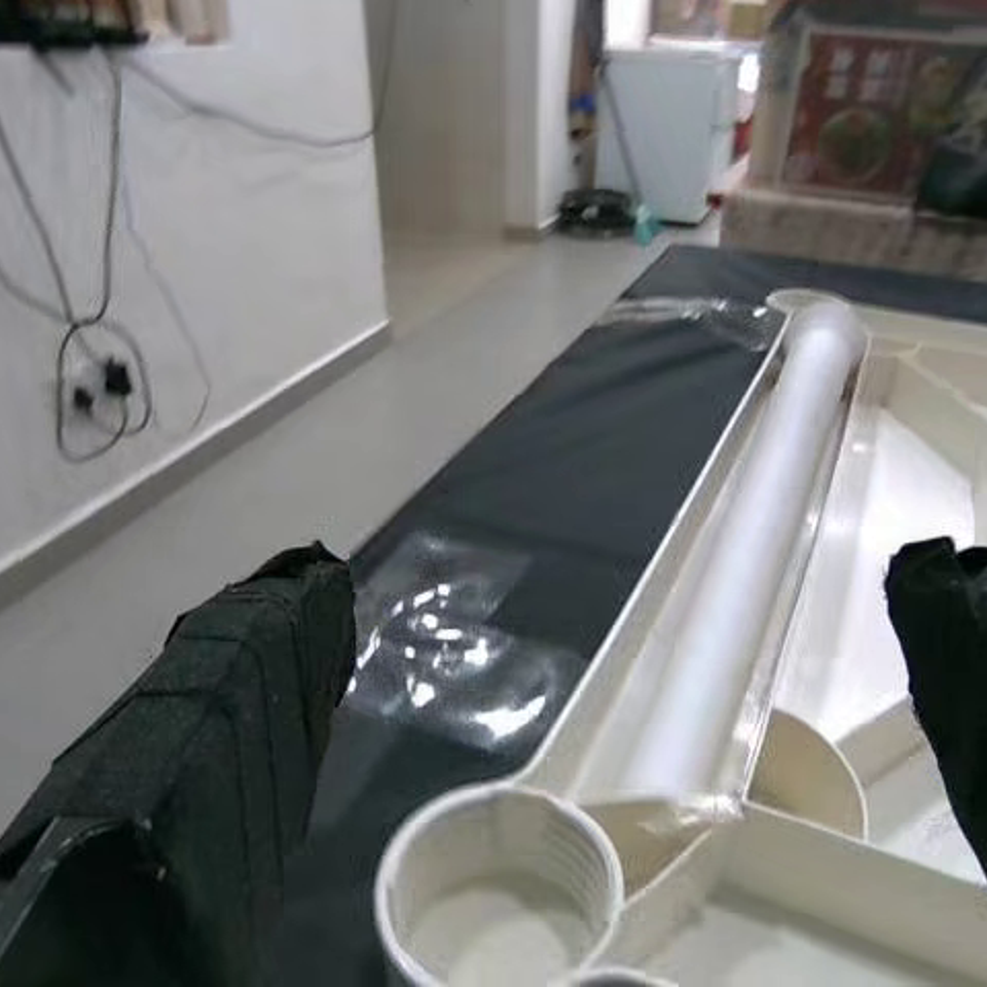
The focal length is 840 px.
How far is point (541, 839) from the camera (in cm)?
19.2
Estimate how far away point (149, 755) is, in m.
0.064
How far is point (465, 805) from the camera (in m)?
0.188
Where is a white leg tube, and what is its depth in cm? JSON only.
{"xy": [722, 628], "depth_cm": 26.1}
